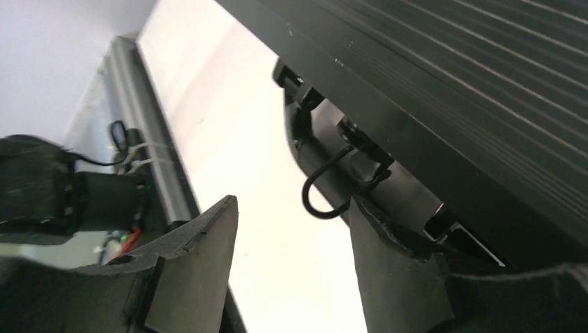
Question: Which is at a greater distance from the camera, point 12,99 or point 485,237?
Answer: Point 12,99

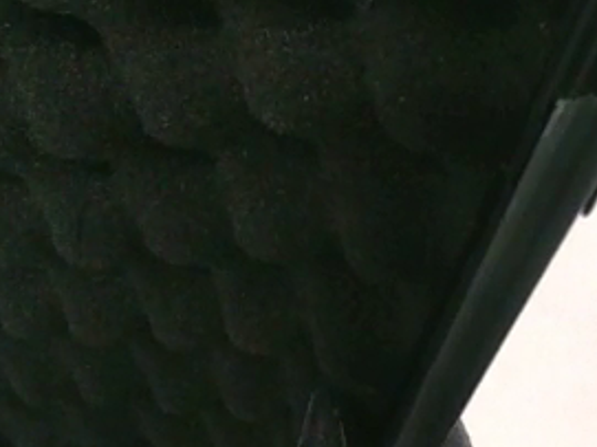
Question: Which is at a greater distance from the camera, point 536,208 or point 289,47?
Answer: Point 289,47

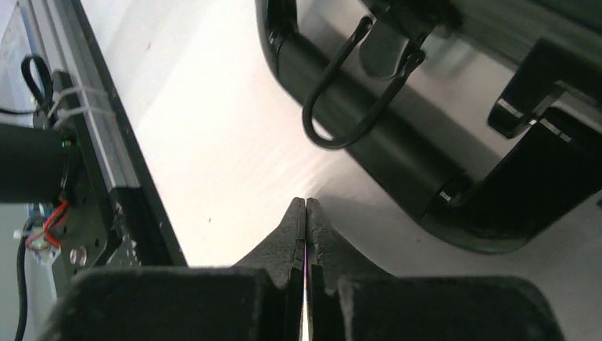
Question: Which is at a greater distance from the camera, point 168,256 or point 65,83?
Answer: Point 65,83

